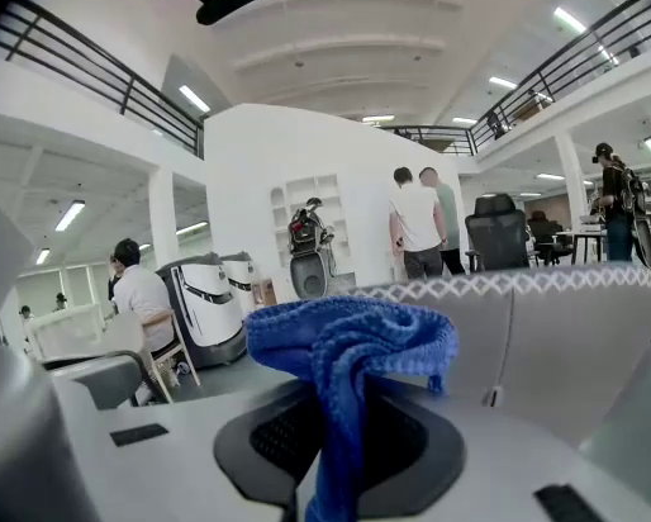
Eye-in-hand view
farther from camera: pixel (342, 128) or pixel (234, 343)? pixel (342, 128)
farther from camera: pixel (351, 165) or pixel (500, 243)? pixel (351, 165)
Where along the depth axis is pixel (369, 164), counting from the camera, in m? 2.46 m
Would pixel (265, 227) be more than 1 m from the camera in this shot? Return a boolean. true
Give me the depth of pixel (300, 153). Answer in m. 2.49 m
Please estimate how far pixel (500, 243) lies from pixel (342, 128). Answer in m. 2.45 m
